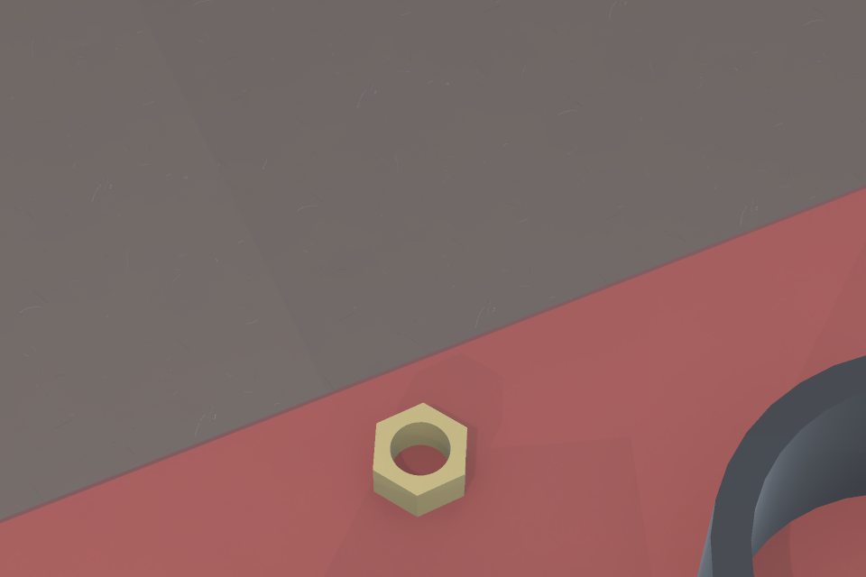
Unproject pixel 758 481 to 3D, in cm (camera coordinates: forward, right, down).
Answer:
(41.9, 6.1, 3.7)

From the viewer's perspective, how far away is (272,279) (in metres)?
1.54

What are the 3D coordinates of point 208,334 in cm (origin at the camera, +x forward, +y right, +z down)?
(152.0, -15.4, 3.1)

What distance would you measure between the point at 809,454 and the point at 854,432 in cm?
1.1

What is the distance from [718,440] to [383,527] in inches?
2.95

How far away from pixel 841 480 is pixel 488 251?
1.10 meters

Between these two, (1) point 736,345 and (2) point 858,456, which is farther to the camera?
(1) point 736,345

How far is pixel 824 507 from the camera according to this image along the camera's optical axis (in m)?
0.47

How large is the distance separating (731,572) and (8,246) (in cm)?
120.6

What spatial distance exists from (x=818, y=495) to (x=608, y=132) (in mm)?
1160

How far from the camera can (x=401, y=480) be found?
0.46 meters

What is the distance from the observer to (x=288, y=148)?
1.60 meters

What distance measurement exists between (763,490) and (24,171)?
4.026 ft

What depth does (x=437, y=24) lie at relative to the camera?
166.6cm

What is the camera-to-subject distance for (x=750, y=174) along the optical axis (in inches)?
62.69

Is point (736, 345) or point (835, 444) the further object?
point (736, 345)

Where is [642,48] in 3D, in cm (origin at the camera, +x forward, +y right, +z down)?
(165.4, 15.7, -18.0)

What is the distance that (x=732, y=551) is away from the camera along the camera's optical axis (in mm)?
411

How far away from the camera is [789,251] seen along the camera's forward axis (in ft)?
1.65

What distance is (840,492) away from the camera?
467 mm
